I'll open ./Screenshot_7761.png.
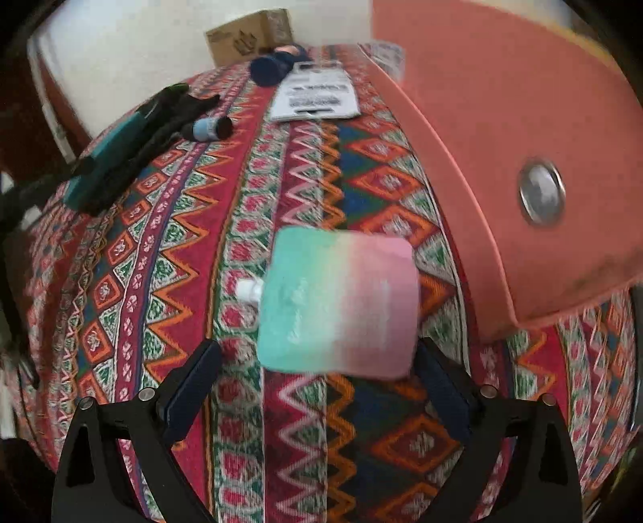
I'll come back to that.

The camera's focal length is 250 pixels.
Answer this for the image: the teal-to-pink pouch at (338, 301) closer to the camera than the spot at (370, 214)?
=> Yes.
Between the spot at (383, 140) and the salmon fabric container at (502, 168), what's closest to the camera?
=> The salmon fabric container at (502, 168).
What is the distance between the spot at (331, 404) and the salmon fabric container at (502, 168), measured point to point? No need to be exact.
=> Roughly 130 millimeters.
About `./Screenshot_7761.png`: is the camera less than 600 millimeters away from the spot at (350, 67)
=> Yes.
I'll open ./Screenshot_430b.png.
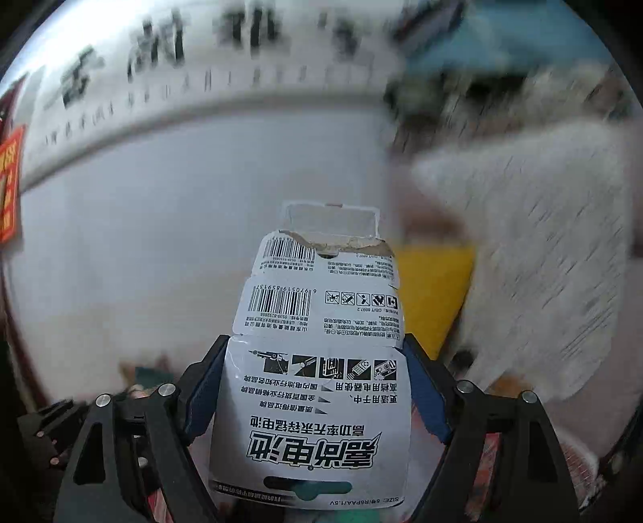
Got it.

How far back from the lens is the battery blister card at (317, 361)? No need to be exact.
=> Roughly 95 millimeters.
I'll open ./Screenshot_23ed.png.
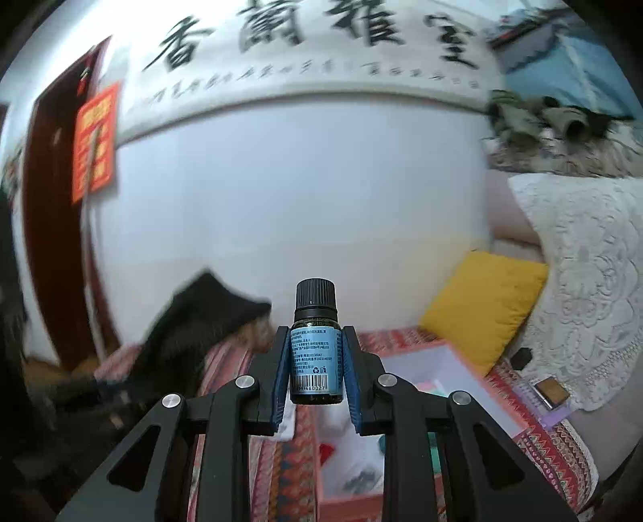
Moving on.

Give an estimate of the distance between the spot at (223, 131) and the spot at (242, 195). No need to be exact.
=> Roughly 253 millimeters.
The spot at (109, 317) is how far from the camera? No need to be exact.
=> Roughly 869 millimeters.
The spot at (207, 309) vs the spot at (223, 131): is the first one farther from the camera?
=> No.
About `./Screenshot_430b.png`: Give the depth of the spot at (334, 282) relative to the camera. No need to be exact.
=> Roughly 120 millimeters.
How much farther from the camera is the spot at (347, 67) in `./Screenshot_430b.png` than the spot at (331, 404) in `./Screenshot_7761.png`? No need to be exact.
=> 647 millimeters.
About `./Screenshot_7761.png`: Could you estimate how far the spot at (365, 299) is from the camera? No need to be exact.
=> Roughly 109 millimeters.
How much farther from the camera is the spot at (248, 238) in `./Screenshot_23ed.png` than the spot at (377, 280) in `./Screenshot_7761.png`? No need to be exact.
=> 697 millimeters.
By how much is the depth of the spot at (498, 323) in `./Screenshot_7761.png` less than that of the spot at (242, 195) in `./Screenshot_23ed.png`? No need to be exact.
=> 686 millimeters.
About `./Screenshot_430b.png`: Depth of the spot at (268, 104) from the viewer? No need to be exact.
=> Roughly 681 millimeters.
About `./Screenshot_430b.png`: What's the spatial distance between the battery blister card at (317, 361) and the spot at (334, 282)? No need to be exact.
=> Roughly 41 millimeters.
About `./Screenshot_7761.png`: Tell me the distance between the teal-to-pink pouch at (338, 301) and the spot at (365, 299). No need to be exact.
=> Roughly 12 millimeters.
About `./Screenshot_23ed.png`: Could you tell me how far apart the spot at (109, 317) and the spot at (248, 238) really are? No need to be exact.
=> Roughly 831 millimeters.
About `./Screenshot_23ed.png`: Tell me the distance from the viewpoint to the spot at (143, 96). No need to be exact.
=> Roughly 655 millimeters.
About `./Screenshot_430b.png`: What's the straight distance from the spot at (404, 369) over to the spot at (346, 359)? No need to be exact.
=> Roughly 25 millimeters.
